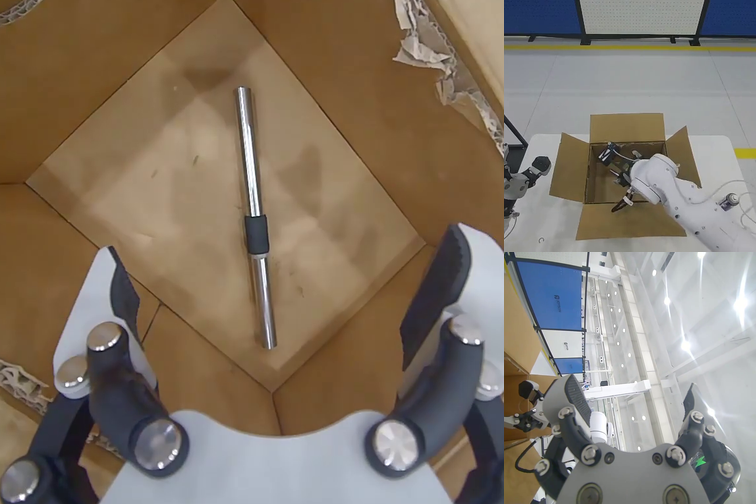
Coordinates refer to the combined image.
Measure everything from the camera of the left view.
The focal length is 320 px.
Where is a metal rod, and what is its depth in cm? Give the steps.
Position in the image: (250, 176)
Endpoints: (240, 86), (268, 349)
Span in pixels = √((268 - 240)² + (349 - 86)²) = 264 px
Actual span ≈ 22.6 cm
Distance = focal length × actual span / span in pixels = 320 × 22.6 / 264 = 27.4 cm
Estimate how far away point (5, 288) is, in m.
0.151
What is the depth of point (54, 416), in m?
0.075
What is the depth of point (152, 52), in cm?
23.7
